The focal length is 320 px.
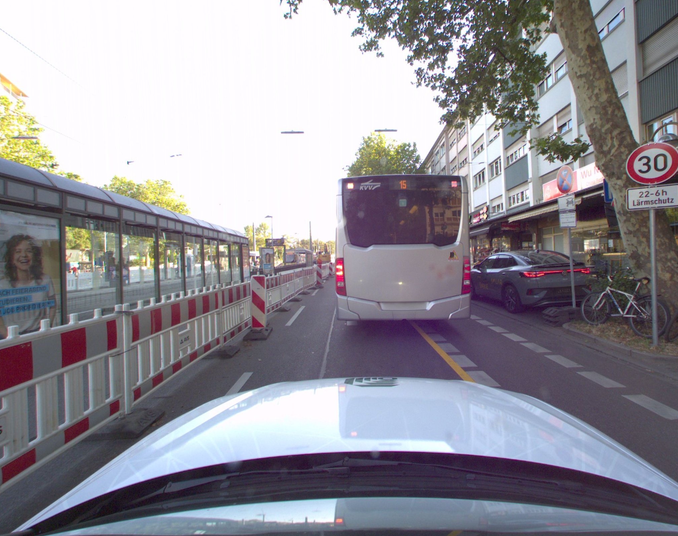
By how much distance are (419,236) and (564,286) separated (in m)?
4.22

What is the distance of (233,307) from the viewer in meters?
6.02

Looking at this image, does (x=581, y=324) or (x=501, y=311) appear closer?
(x=581, y=324)

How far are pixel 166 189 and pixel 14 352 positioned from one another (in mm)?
68990

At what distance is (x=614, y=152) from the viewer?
4710mm

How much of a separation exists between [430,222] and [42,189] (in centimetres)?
620

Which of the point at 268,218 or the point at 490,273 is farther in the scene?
the point at 268,218

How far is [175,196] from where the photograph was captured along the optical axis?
230 ft

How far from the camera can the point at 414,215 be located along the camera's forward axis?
5723mm

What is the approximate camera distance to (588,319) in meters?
6.19

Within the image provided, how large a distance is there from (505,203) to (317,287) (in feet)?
46.6

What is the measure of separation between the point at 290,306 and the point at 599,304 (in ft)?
25.9

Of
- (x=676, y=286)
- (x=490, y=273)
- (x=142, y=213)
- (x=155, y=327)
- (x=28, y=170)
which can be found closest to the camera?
(x=155, y=327)

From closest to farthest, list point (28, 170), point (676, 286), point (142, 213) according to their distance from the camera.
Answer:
point (676, 286), point (28, 170), point (142, 213)

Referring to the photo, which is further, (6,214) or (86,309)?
(6,214)

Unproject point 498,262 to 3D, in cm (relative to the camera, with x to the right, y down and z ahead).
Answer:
(459, -15, 894)

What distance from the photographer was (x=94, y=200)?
6.37 meters

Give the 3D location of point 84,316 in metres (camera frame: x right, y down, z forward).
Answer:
(-1.97, 0.37, 2.74)

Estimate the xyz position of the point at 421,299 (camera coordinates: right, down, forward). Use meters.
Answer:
(1.53, 0.55, 5.83)

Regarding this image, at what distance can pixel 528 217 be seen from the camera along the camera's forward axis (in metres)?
17.7

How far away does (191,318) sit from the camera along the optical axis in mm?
4471

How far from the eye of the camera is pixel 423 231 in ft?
19.0

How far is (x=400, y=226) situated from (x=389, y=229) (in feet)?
0.69
